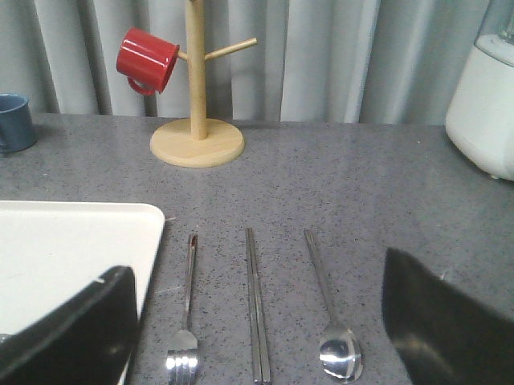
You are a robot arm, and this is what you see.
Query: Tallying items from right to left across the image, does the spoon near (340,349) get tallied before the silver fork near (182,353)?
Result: Yes.
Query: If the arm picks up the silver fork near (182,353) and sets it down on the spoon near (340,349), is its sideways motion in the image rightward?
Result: Yes.
